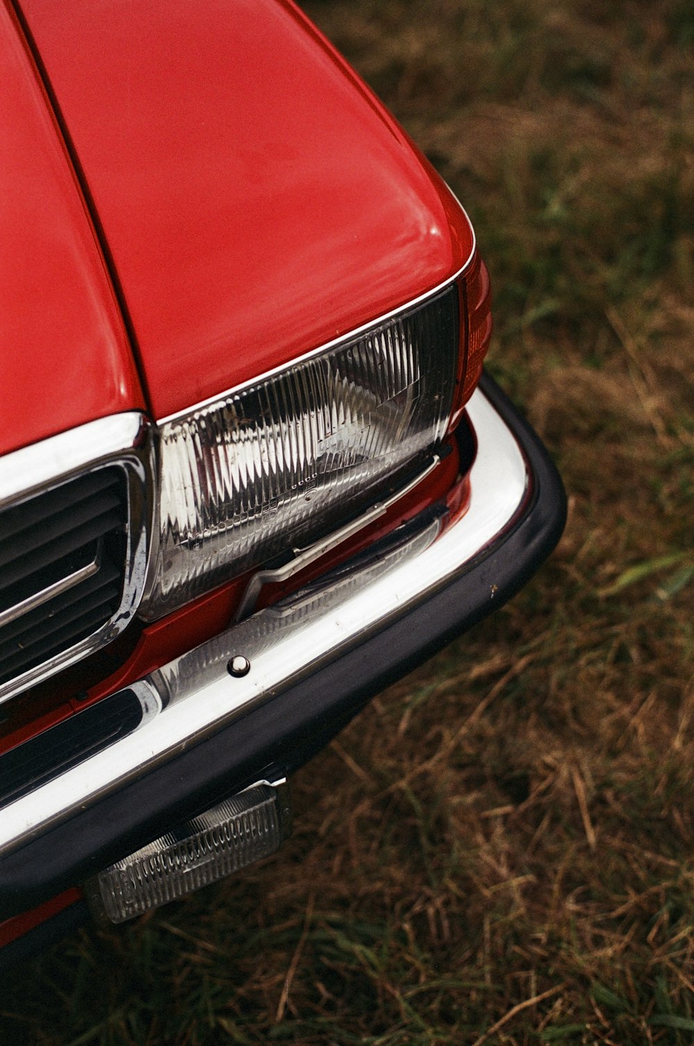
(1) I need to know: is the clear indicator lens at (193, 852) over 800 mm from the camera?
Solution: Yes.
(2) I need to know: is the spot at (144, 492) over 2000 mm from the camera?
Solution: No.
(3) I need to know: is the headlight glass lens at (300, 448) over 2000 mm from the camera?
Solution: No.
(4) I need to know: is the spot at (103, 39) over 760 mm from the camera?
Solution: Yes.
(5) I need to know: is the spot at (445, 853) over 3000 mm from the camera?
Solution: No.
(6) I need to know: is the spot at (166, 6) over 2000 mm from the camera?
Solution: No.
